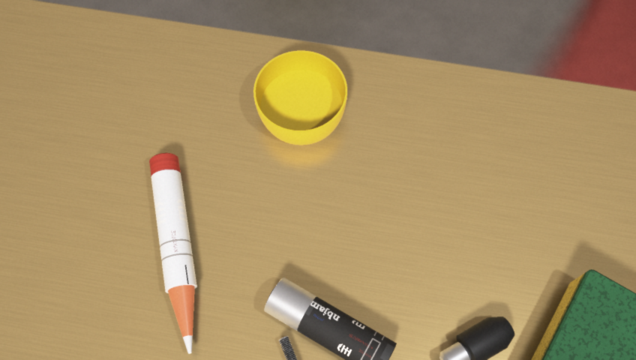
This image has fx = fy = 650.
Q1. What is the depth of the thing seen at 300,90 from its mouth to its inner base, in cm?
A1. 1.8

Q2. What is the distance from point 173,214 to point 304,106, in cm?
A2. 10.5

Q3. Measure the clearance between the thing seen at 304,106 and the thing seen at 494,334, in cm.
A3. 13.7

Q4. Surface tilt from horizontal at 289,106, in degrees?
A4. 0

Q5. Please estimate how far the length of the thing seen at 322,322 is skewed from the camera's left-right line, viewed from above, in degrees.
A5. 31

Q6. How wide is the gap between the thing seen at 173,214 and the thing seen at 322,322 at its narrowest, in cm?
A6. 3.8

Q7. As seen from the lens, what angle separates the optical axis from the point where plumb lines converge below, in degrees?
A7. 22

